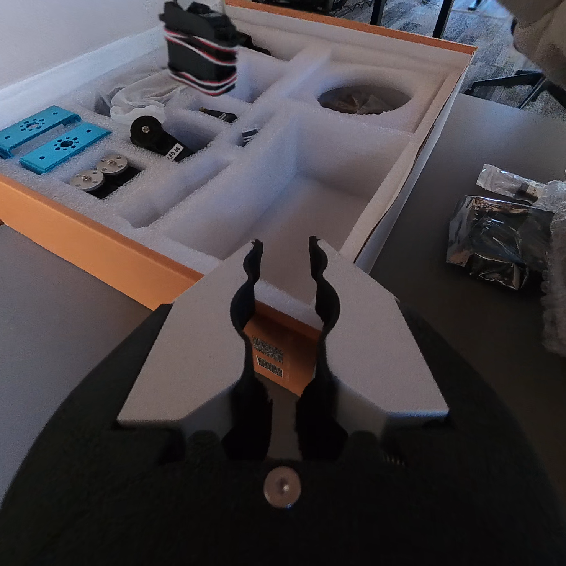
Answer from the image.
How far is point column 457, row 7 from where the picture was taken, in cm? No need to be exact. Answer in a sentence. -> From where the picture was taken, point column 457, row 7 is about 285 centimeters away.
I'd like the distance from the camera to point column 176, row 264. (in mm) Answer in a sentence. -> From where the picture was taken, point column 176, row 264 is about 139 millimeters away.
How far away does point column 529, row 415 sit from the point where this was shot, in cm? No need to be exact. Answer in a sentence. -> In camera coordinates, point column 529, row 415 has a depth of 18 centimeters.
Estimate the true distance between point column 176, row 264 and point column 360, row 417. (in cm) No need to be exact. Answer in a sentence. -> Point column 176, row 264 and point column 360, row 417 are 10 centimeters apart.
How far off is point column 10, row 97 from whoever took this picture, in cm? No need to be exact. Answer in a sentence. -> The distance from the camera to point column 10, row 97 is 23 centimeters.
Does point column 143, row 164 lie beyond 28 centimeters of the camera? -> no
